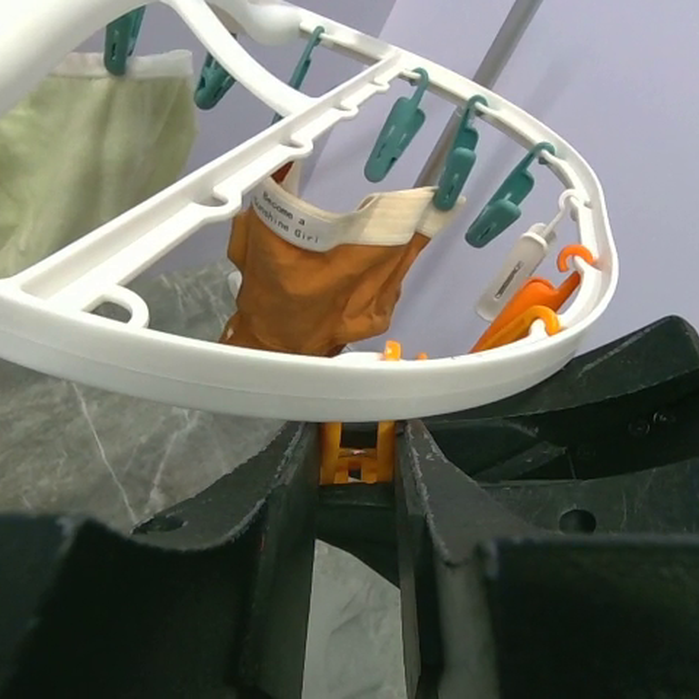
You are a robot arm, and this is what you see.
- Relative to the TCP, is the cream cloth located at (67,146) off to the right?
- No.
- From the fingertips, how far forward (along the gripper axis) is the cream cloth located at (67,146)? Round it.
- Roughly 0.30 m.
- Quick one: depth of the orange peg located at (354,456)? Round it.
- Roughly 0.16 m.
